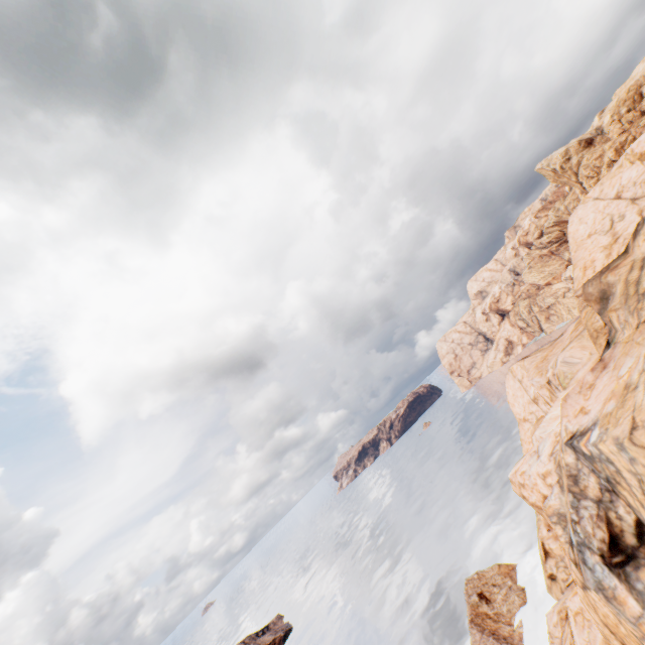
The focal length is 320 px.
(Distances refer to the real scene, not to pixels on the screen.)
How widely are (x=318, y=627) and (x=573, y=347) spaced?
288 feet

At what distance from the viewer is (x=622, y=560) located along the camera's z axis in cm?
1049

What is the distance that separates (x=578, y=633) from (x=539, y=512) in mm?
10813

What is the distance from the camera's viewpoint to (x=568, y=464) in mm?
12117

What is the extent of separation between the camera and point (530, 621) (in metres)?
35.5

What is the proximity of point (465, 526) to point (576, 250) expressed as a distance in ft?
181

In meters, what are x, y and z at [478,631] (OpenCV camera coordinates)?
(18.09, 35.89, 37.47)

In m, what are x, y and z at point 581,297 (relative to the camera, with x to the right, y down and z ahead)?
(19.34, -1.85, 24.12)

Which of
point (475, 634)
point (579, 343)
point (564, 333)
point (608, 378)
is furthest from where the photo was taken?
point (475, 634)

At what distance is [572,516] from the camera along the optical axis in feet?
40.2

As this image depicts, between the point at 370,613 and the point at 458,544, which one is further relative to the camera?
the point at 370,613

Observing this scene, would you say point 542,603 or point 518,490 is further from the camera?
point 542,603

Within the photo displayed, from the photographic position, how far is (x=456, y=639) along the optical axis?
41.5 meters

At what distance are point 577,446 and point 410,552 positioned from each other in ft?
247

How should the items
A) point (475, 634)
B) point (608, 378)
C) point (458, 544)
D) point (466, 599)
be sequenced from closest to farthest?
1. point (608, 378)
2. point (475, 634)
3. point (466, 599)
4. point (458, 544)

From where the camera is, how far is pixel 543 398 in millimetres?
33438

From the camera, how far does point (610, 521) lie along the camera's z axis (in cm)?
1089

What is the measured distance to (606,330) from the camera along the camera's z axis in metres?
23.2

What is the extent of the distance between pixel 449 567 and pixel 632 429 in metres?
61.6

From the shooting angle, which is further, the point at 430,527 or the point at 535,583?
the point at 430,527

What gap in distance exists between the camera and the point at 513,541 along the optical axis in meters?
47.9

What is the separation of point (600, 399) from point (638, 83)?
377ft

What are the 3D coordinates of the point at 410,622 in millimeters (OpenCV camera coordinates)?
(14031, 47705, 51312)
